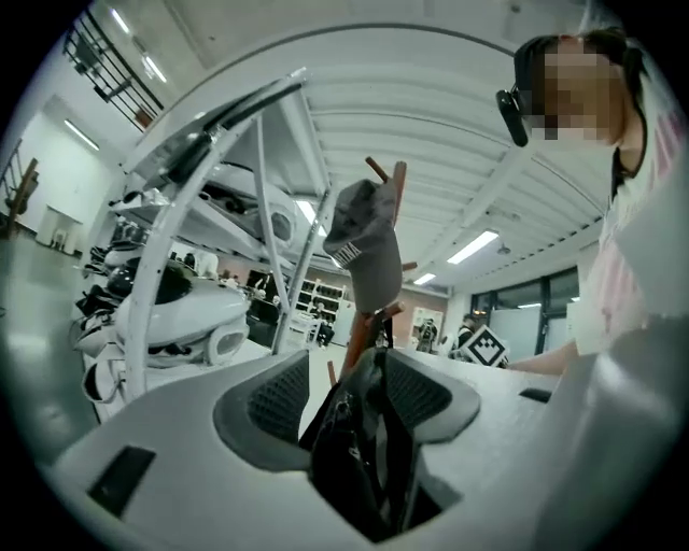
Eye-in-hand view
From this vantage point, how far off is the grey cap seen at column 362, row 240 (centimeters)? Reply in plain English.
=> The z-distance from the camera to the grey cap seen at column 362, row 240 is 25.6 centimeters.
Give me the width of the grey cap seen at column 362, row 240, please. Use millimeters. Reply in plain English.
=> The span of the grey cap seen at column 362, row 240 from edge to edge is 125 millimeters.
